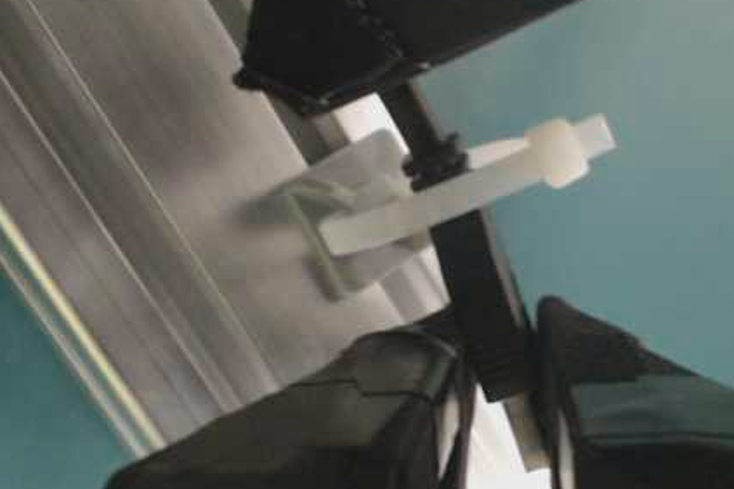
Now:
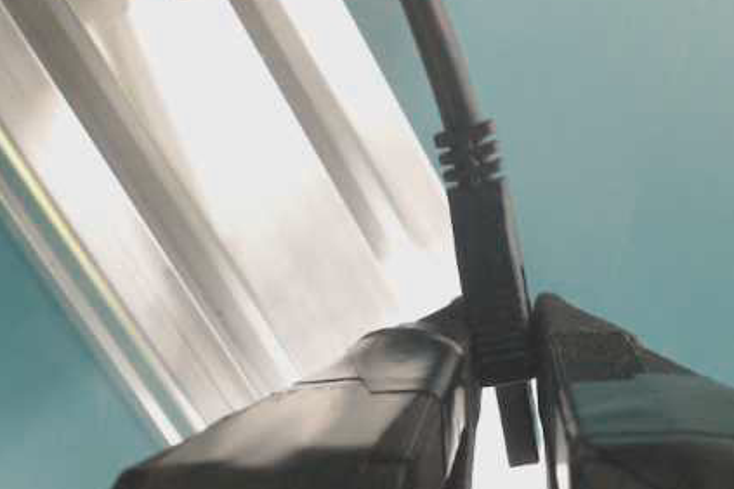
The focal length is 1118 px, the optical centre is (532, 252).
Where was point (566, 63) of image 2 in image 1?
[708, 274]
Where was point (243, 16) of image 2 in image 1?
[400, 302]
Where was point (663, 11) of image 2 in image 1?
out of view
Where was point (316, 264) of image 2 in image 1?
out of view
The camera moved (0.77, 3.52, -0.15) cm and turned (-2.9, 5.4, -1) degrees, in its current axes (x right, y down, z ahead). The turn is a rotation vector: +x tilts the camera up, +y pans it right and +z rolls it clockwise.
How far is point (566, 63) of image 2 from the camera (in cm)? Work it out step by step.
Match in image 1: (708, 274)
Lens distortion: small
Corrected for the turn = (708, 274) rotated by (2.9, -5.4, 1) degrees = (601, 220)
Parallax in y = 220 - 63 = 157 px
Pixels from centre = 220 - 252 = -32 px
Depth = (focal length · move down - pixels from centre · move ahead) / parallax = (1118 · 3.52 - (-32) · (-0.15)) / 157 = (3935.36 - 4.8) / 157 = 3930.56 / 157 = 25.0 cm
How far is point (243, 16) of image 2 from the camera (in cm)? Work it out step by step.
Match in image 1: (400, 302)
Lens distortion: small
Corrected for the turn = (400, 302) rotated by (2.9, -5.4, 1) degrees = (291, 242)
Parallax in y = 242 - 16 = 226 px
Pixels from centre = 242 - 252 = -10 px
Depth = (focal length · move down - pixels from centre · move ahead) / parallax = (1118 · 3.52 - (-10) · (-0.15)) / 226 = (3935.36 - 1.5) / 226 = 3933.86 / 226 = 17.4 cm
